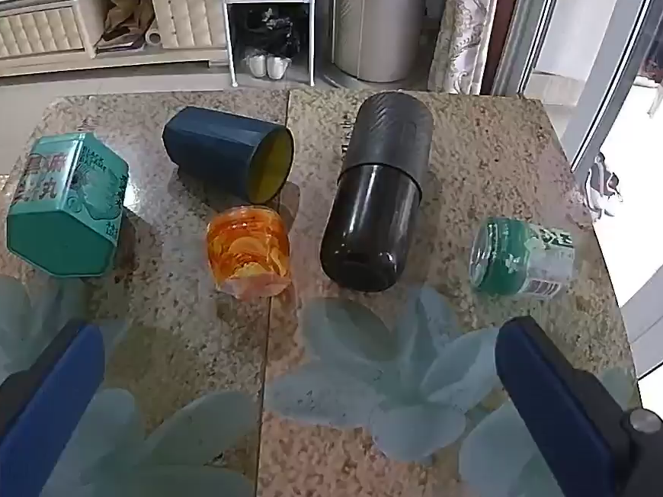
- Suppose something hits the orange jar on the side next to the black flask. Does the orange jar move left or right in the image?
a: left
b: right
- a
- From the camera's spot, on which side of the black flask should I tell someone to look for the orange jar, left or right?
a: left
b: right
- a
